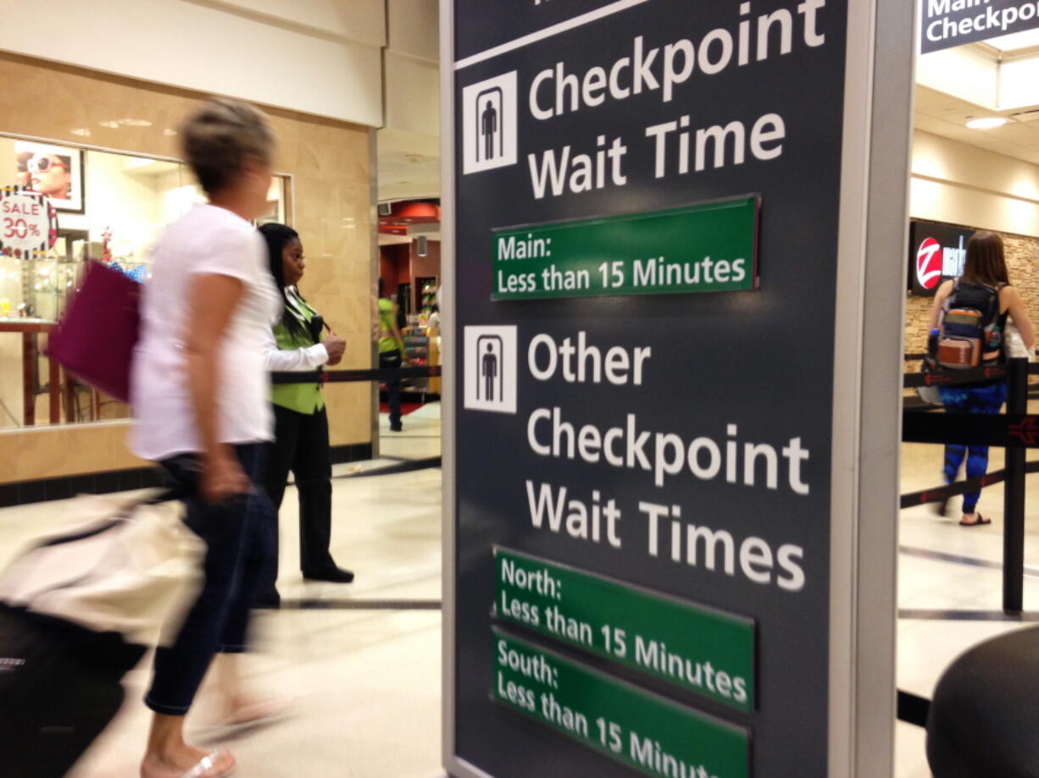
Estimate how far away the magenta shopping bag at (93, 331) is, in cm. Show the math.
Opposite edges: (133, 279), (80, 381)
True span ≈ 27.0 cm
Span in the image = √((133 - 80)² + (381 - 279)²) = 115 px
Focal length ≈ 840 px
Distance = focal length · true span / span in the image = 840 · 27.0 / 115 = 197.2 cm
